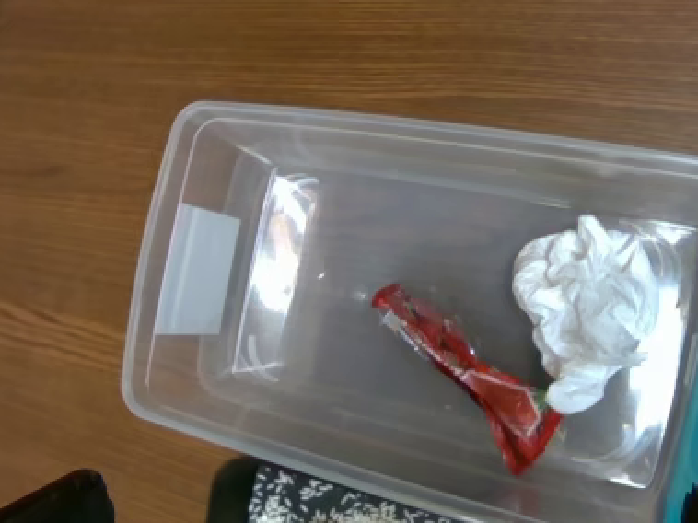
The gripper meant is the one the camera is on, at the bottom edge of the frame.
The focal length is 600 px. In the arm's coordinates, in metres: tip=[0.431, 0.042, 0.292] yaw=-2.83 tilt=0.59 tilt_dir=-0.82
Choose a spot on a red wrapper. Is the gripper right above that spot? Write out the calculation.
Red wrapper: at (522, 420)
Spot straight below the gripper: (522, 383)
Error right in the image ≈ -0.001 m
Error up in the image ≈ -0.022 m
Image right, in the arm's axes = (cos(yaw), sin(yaw)) = (cos(-2.83), sin(-2.83)) = (-0.952, -0.307)
Image up, in the arm's axes = (-sin(yaw), cos(yaw)) = (0.307, -0.952)
Move = error right * image right + error up * image up = -0.001 * (-0.952, -0.307) + (-0.022) * (0.307, -0.952) = (-0.006, 0.021) m
Goal = tip + move = (0.431, 0.042) + (-0.006, 0.021) = (0.425, 0.063) m
Distance to move = sqrt((-0.006)^2 + 0.021^2) = 0.022 m
Lined up (within 0.02 m)? 0.022 >= 0.02, so no
